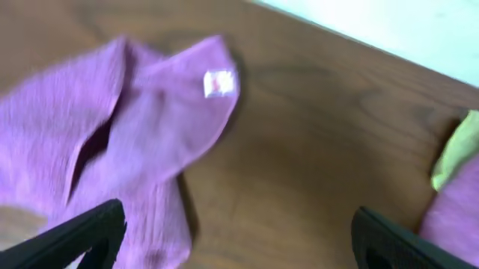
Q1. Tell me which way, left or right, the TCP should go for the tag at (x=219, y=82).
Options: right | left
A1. left

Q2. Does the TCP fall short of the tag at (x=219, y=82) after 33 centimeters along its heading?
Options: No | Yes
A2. No

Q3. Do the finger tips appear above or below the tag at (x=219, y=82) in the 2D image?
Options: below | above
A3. below

